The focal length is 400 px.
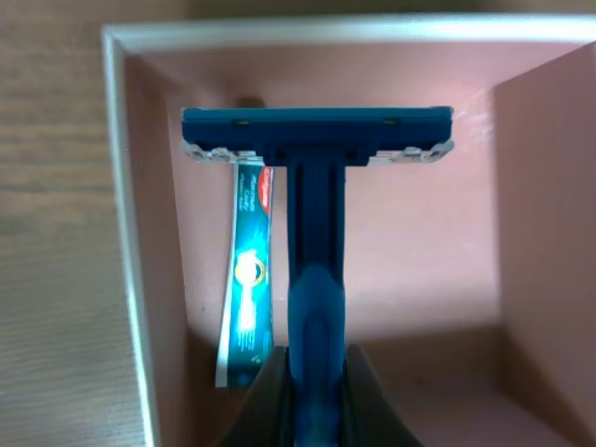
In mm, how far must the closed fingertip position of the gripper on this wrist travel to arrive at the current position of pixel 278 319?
138

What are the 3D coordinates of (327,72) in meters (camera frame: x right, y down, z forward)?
(0.013, -0.069, 0.184)

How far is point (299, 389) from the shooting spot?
0.074 m

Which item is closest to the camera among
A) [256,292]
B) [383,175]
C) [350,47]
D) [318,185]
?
[318,185]

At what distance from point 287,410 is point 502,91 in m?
0.218

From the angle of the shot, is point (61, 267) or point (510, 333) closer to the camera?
point (61, 267)

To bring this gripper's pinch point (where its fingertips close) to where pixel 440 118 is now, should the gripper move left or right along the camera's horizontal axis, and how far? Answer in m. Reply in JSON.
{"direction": "right", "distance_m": 0.025}

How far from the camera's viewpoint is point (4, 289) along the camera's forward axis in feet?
0.702

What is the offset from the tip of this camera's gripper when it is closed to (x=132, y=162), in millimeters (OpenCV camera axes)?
(-57, -55, 42)

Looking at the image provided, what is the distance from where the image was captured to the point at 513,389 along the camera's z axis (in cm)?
23.9

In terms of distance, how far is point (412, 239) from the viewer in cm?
23.7

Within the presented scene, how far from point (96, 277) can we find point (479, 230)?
0.222 metres

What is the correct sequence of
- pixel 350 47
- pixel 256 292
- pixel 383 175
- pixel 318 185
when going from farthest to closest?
pixel 383 175 > pixel 256 292 > pixel 350 47 > pixel 318 185

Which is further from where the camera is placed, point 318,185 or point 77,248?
point 77,248

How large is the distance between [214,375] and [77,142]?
0.147 metres

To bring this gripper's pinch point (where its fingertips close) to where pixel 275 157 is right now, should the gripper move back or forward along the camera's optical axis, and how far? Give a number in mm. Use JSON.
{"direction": "back", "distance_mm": 21}

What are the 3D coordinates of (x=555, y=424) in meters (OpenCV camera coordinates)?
(0.133, 0.103, 0.203)

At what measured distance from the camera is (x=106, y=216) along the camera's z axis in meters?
0.218

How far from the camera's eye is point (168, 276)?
0.182 m

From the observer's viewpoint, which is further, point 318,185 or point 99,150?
point 99,150

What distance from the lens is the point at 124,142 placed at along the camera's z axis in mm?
133

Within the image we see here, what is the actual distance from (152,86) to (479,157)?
184 millimetres

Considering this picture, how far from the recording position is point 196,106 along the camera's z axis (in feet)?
0.717

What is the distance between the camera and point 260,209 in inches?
8.09

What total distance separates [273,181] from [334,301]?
14.1 centimetres

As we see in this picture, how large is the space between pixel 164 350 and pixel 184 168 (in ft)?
0.328

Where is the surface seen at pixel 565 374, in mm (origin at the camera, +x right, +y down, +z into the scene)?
(131, 74, 193)
